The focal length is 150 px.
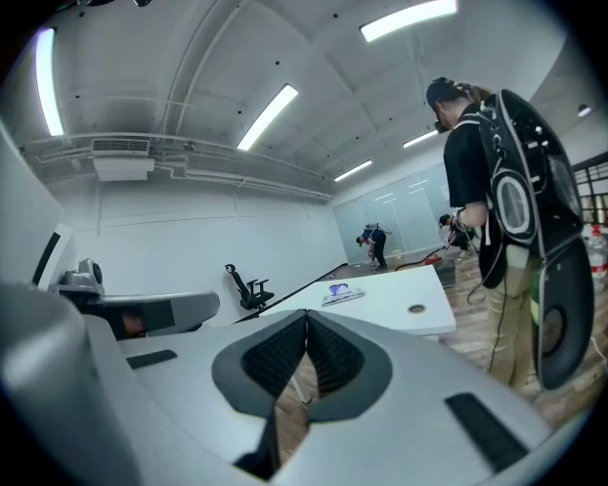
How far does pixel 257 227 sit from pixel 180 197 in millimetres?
1710

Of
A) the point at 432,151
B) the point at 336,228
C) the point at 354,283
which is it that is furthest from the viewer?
the point at 336,228

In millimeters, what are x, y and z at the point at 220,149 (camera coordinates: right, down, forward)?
(-1605, -1782, 2318)

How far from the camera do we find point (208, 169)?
240.4cm

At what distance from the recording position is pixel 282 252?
11.823ft

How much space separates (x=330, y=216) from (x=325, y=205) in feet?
1.494

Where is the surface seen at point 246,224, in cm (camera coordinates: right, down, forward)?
(-125.4, -40.4, 310.8)

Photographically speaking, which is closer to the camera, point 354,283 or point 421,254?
point 354,283

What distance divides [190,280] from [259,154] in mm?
2487

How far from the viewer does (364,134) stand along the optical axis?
3.394m

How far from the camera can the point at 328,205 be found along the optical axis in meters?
5.664

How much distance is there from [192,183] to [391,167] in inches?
214.20

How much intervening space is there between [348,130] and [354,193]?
2.210 metres

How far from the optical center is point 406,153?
11.904 ft

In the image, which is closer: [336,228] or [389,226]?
[389,226]

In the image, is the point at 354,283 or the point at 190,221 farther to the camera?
the point at 190,221

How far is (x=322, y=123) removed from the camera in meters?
2.730

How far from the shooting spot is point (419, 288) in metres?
0.522

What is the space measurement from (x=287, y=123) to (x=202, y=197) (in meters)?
2.335

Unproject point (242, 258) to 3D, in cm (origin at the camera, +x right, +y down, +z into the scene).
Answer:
(-122.9, 31.8, 285.0)

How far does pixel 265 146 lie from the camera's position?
314.9 centimetres

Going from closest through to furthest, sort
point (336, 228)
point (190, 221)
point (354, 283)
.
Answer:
point (354, 283) → point (190, 221) → point (336, 228)

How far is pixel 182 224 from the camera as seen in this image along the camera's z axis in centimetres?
219.0
